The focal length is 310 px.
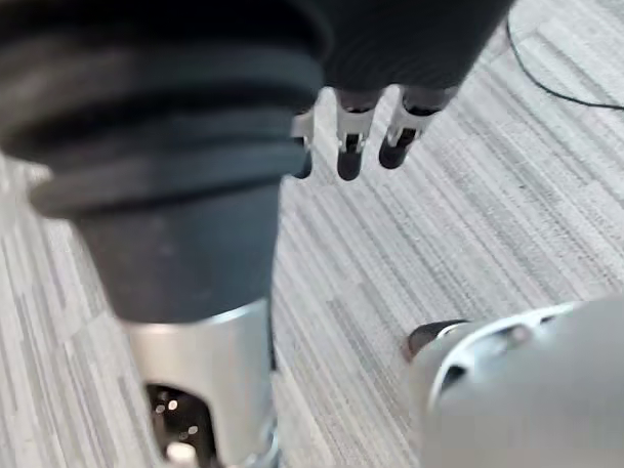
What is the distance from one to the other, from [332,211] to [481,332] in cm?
47.0

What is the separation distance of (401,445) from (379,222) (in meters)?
0.407

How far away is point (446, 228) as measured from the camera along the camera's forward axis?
1.891 ft

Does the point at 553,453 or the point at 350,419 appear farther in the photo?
the point at 350,419

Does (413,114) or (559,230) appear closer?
(413,114)

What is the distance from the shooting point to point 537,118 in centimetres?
56.0

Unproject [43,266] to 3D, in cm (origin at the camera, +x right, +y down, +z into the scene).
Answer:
(-85.1, 10.4, 94.2)

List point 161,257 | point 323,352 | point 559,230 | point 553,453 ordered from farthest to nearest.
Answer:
1. point 323,352
2. point 559,230
3. point 553,453
4. point 161,257

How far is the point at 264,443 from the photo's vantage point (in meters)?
0.058

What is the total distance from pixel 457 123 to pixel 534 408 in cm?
56.3

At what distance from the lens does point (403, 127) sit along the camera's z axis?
134mm

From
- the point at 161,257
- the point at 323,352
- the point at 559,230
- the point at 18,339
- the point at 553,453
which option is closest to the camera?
the point at 161,257

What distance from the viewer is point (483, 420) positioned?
6.98 inches

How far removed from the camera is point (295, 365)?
0.626 meters

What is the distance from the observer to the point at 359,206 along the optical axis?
2.109 feet

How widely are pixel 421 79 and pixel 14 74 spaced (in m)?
0.072

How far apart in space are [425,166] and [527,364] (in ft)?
1.609

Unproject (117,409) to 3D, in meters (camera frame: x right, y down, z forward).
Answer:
(-0.490, 0.442, 0.740)

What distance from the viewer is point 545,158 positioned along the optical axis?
543 millimetres

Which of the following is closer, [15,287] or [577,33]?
[577,33]

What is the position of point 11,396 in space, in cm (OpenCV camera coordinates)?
(-92.0, 49.9, 87.6)

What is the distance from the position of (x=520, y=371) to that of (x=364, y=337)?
431 millimetres

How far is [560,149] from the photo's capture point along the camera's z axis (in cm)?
53.8
